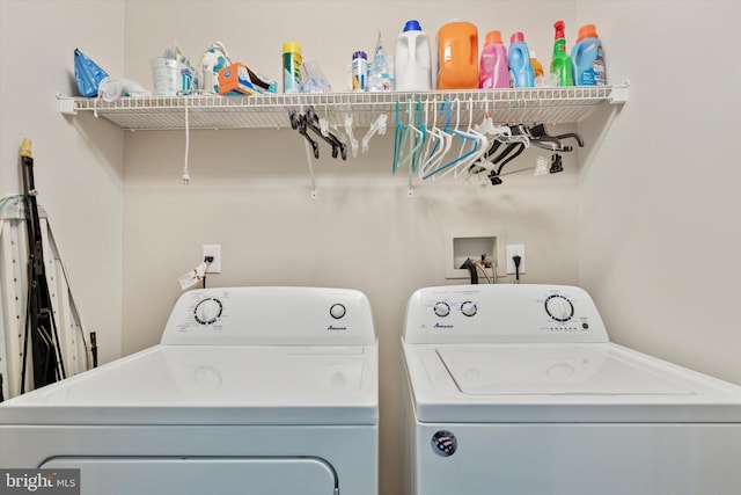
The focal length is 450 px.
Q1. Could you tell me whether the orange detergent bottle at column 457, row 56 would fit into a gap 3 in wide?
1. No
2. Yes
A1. 1.

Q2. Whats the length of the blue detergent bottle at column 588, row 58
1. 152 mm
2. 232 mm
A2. 2.

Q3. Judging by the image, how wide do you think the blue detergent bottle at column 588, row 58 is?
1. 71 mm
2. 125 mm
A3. 2.

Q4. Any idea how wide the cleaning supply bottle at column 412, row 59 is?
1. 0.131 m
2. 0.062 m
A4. 1.

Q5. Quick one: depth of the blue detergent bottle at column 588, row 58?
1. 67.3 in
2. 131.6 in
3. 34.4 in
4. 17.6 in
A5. 1.

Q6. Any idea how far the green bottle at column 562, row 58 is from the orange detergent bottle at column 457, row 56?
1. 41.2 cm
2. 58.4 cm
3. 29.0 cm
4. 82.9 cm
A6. 1.

